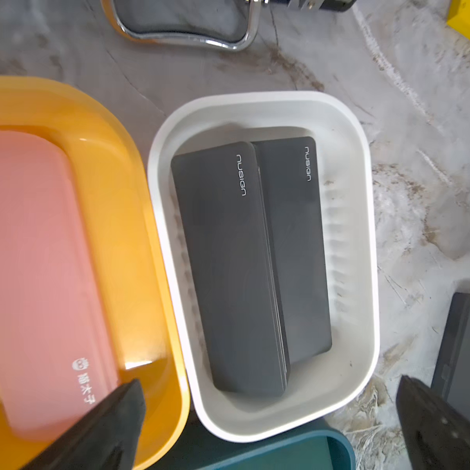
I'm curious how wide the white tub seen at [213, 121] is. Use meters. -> Best guess: 0.161m.
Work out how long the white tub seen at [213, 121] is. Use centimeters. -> About 24.7cm.
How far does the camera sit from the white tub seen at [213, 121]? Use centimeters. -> I'd estimate 18.6cm.
